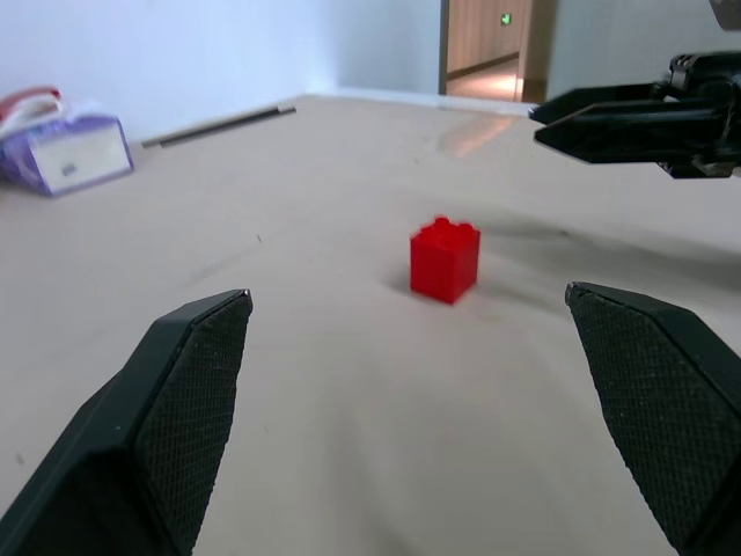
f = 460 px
grip width for the red cube at (x=446, y=258): 40 mm
depth reading for the red cube at (x=446, y=258): 246 mm
